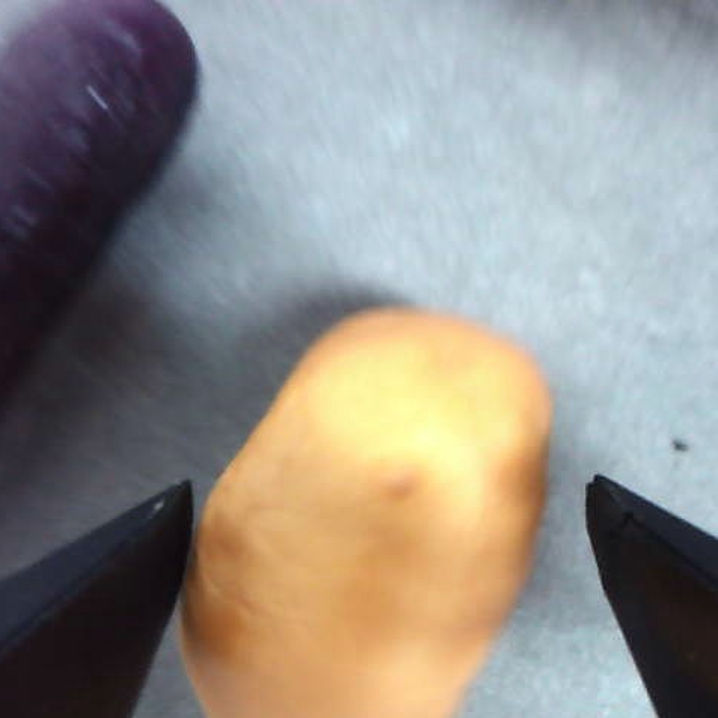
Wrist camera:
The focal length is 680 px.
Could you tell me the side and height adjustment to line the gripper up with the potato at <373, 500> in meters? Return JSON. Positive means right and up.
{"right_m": -0.003, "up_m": 0.014}
